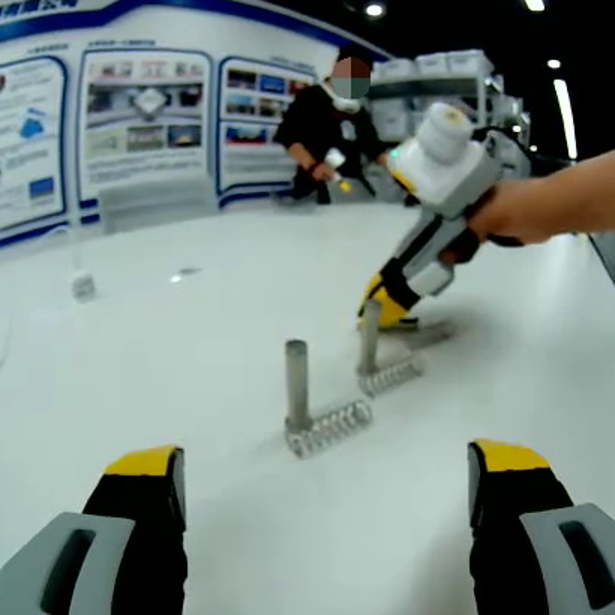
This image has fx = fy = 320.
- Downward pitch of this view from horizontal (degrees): 24
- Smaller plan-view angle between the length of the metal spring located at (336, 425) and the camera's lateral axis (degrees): 33
